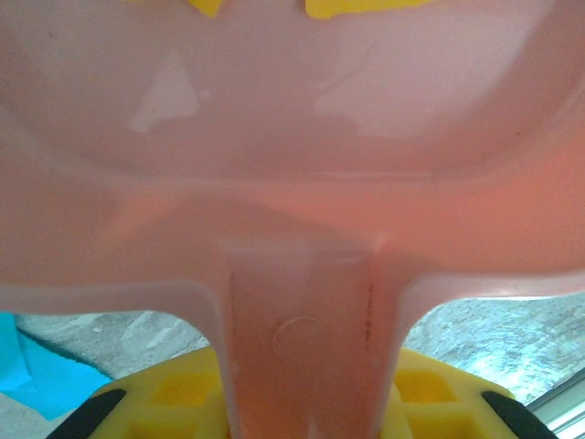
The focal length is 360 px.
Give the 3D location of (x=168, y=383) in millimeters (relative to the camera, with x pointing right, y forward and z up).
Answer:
(-24, 67, -31)

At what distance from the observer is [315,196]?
0.066 m

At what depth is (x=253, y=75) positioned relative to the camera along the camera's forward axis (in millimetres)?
72

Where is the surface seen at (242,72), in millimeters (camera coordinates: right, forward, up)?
(-11, 71, 29)

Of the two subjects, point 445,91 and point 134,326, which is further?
point 134,326

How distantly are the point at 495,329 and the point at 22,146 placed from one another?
17.8 centimetres

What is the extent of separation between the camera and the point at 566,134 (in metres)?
0.070

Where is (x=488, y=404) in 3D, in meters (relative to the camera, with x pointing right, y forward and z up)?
(0.032, 0.059, -0.031)

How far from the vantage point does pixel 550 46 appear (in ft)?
0.232

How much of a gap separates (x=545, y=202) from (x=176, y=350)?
12.7 centimetres

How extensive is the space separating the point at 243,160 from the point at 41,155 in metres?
0.040

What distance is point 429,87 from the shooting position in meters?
0.073

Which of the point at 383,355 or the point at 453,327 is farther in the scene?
the point at 453,327

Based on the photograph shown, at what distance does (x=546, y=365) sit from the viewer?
0.181 meters

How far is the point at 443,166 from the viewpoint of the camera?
2.95 inches

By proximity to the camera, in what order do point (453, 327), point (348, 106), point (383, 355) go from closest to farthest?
point (383, 355) < point (348, 106) < point (453, 327)

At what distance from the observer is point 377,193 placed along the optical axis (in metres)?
0.068

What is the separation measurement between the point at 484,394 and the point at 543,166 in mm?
44

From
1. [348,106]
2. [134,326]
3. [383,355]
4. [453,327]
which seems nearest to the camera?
[383,355]

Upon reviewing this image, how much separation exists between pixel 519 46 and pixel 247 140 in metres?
0.058

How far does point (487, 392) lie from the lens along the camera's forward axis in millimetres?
62
